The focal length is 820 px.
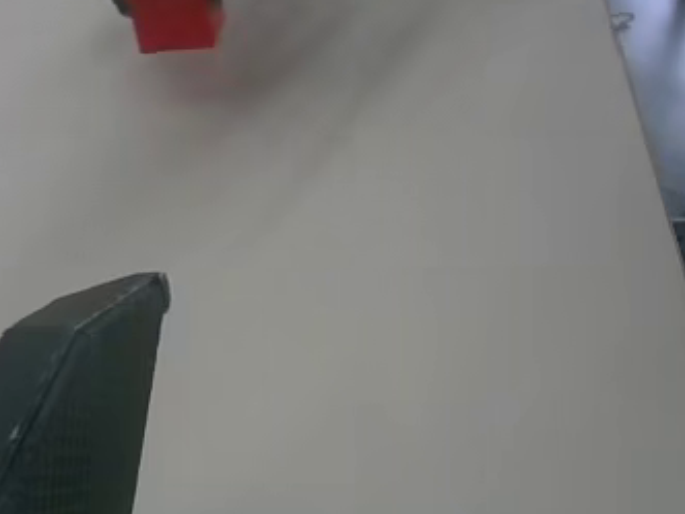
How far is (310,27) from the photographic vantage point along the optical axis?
33.8 centimetres

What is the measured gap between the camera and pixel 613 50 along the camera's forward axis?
1.061 ft

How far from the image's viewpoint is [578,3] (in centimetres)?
33.9

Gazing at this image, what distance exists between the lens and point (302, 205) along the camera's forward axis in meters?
0.28

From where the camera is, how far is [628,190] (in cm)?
28.5

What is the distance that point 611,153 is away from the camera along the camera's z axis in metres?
0.29

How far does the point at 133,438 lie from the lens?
8.6cm

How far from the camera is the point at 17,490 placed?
0.06m

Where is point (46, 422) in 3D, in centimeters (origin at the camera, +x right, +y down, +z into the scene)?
(-2.4, 1.3, 6.6)

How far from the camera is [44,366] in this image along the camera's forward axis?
70mm
